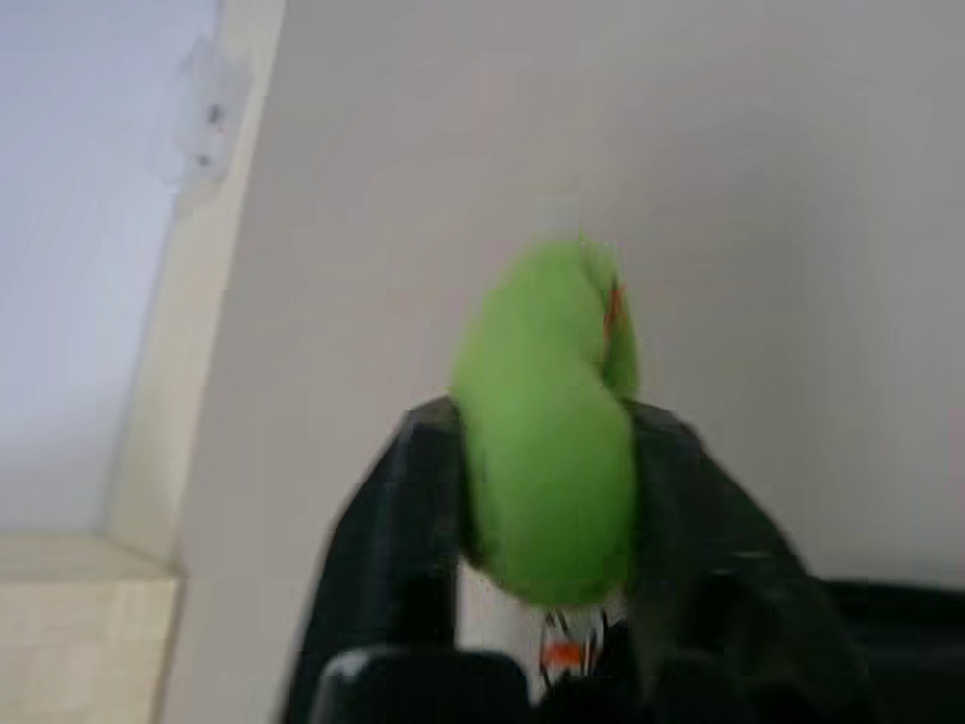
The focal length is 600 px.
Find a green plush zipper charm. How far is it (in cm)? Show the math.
Pixel: (545, 370)
Opposite edges: (463, 421), (629, 421)
Size in the image = 629 - 463 = 166 px
Real size ≈ 2.2 cm
Depth = focal length × real size / size in the image = 600 × 2.2 / 166 = 8.0 cm
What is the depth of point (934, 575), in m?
0.107
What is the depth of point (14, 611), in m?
0.279
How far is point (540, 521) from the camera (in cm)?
7.1
